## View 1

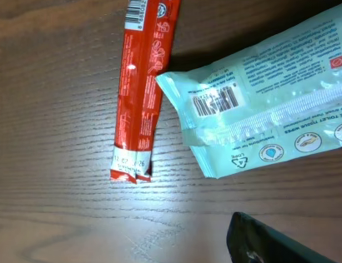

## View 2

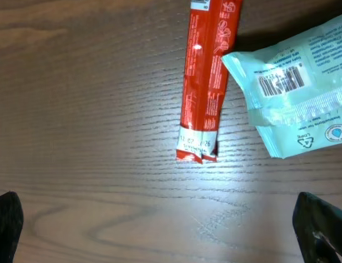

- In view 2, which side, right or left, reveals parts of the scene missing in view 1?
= left
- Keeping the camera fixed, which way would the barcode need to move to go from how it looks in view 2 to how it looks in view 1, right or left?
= left
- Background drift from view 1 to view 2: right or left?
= right
